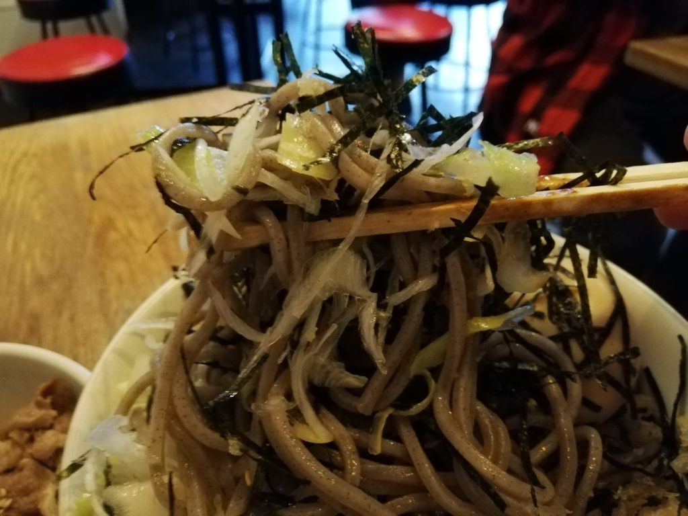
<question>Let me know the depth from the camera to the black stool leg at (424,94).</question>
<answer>Maybe 2973 mm.</answer>
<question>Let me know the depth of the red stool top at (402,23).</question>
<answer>Maybe 2592 mm.</answer>
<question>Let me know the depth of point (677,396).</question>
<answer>Maybe 1288 mm.</answer>
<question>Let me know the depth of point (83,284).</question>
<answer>Maybe 1570 mm.</answer>
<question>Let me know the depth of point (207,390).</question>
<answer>Maybe 1274 mm.</answer>
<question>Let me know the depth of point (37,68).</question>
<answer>Maybe 2528 mm.</answer>
